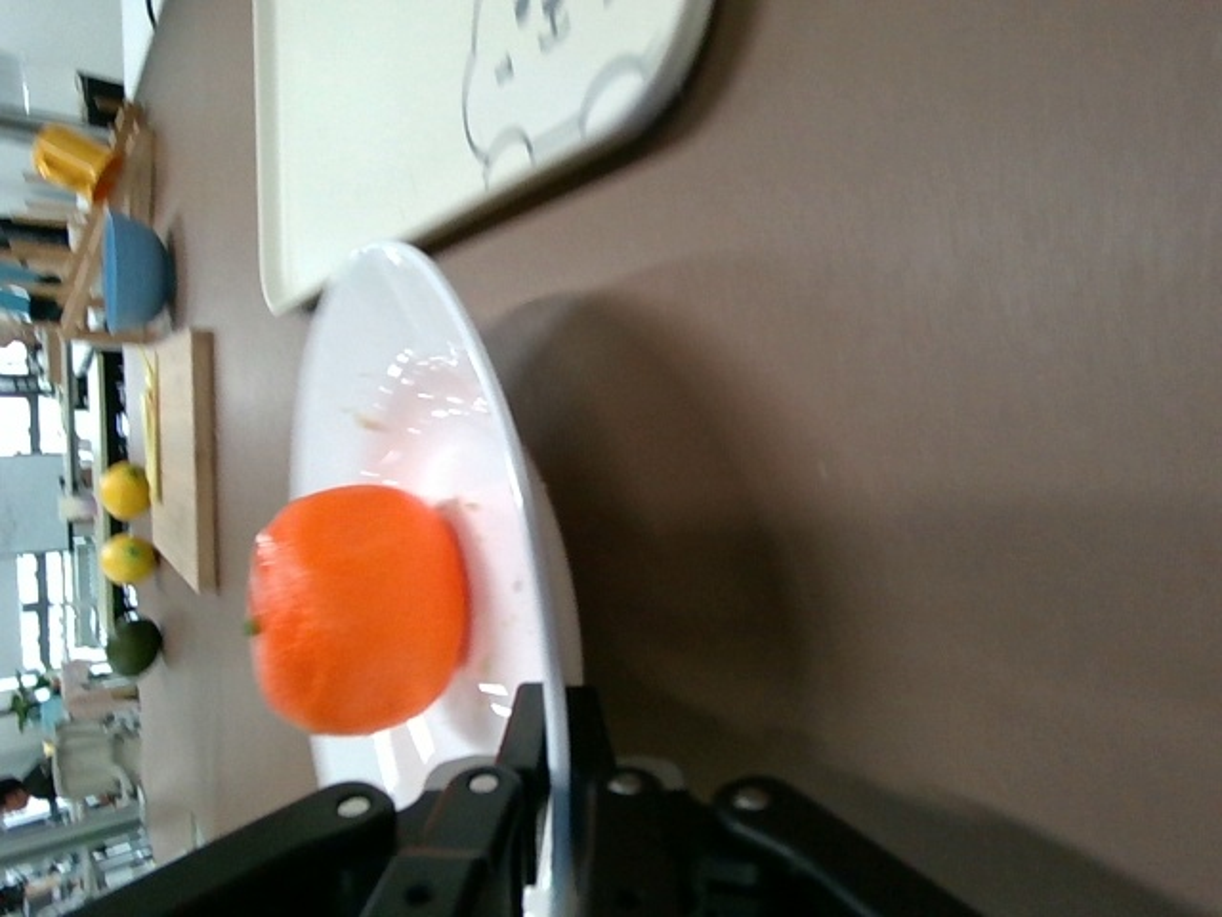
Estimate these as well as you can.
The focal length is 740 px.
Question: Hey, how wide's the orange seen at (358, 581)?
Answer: Close to 0.058 meters.

